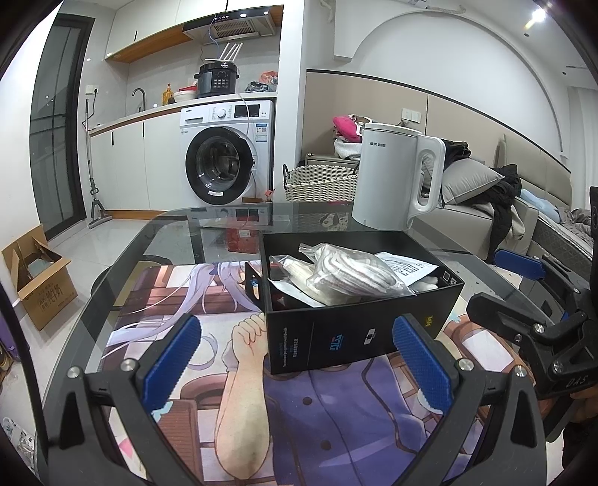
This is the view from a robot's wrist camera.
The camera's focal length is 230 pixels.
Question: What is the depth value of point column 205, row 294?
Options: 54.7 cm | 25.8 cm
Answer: 25.8 cm

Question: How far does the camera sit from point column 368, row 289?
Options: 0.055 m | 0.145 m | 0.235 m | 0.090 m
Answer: 0.145 m

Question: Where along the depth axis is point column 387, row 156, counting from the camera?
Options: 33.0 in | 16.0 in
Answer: 16.0 in

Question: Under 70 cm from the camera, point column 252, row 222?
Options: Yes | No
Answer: Yes

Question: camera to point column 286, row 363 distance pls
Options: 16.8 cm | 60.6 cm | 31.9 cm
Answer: 16.8 cm

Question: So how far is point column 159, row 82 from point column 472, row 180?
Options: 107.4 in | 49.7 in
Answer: 107.4 in

